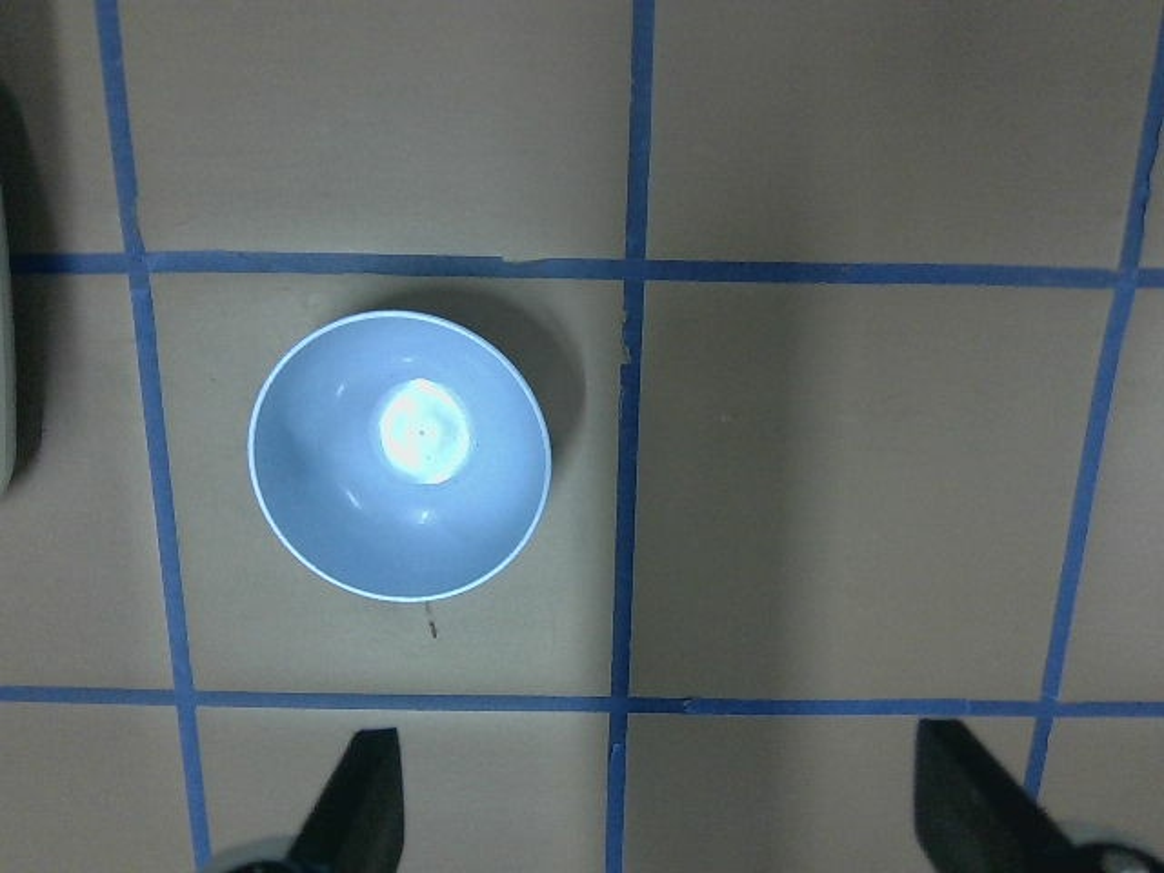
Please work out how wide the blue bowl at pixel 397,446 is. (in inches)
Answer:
Probably around 5.3 inches.
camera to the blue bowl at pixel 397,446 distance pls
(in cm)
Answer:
42.8 centimetres, roughly.
